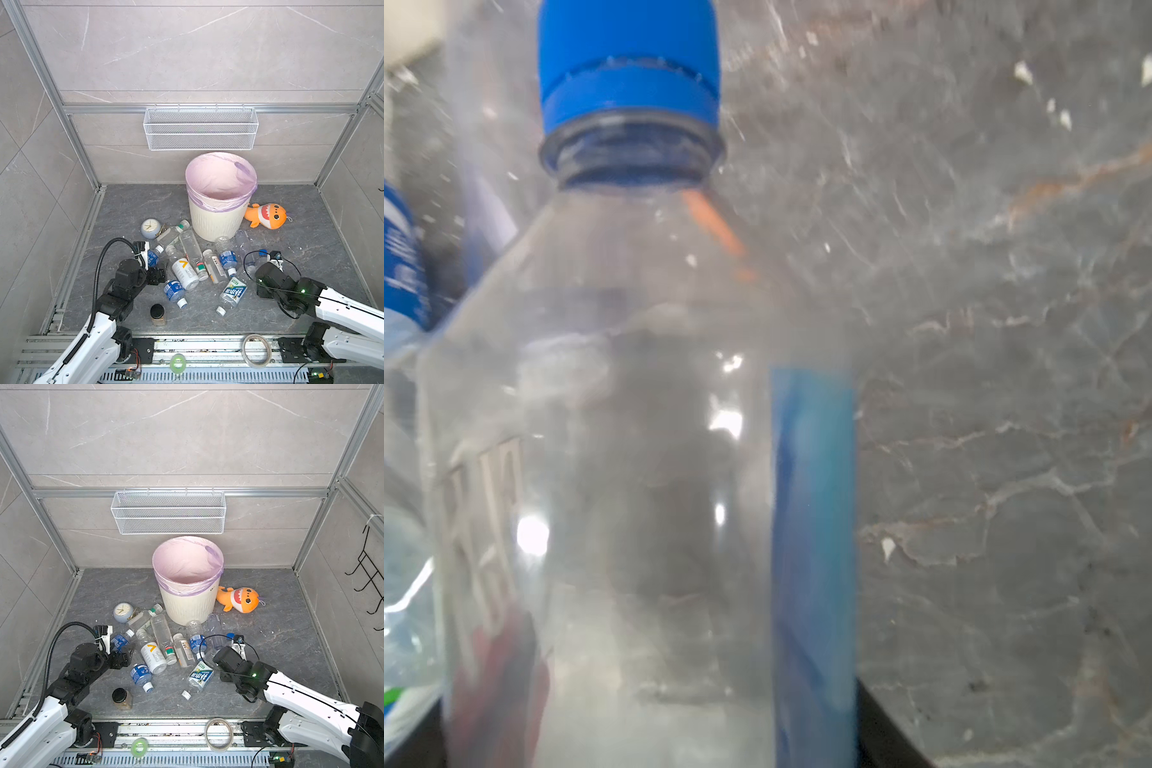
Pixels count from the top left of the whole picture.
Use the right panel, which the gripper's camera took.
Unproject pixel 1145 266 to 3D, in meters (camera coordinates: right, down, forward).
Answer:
(0.136, -0.041, 0.203)

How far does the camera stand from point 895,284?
18.6cm

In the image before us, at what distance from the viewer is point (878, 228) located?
7.42 inches

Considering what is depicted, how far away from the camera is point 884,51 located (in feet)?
0.656

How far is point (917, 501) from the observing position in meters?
0.176

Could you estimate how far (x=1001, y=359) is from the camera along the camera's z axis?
0.189m

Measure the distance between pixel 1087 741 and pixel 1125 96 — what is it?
0.224 m

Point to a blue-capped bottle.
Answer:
[632,411]

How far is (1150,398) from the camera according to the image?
0.640 ft

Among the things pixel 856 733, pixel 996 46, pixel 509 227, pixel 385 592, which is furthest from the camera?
pixel 996 46

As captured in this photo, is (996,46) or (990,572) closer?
(990,572)

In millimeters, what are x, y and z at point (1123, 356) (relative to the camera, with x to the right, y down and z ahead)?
(125, -10, 196)

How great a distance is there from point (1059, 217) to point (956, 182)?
4.0 cm

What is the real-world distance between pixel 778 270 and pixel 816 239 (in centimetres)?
2.1

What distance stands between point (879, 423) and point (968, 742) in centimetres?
10.4

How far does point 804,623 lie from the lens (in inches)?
3.83

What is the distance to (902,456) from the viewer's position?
0.177 m

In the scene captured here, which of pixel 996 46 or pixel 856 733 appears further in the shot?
pixel 996 46
